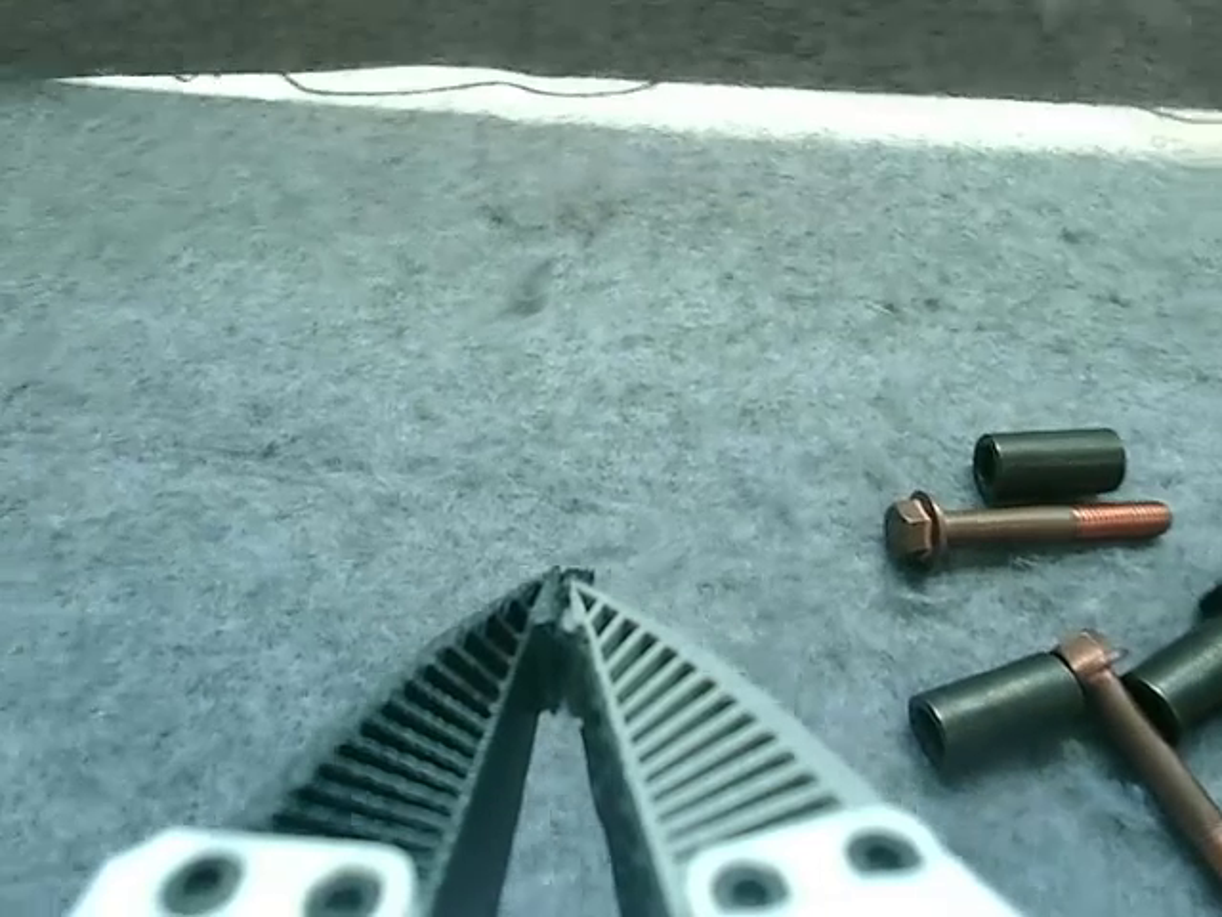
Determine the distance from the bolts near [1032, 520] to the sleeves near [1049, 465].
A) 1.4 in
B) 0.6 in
B
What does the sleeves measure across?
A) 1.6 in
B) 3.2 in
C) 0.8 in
C
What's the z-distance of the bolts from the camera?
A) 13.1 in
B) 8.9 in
B
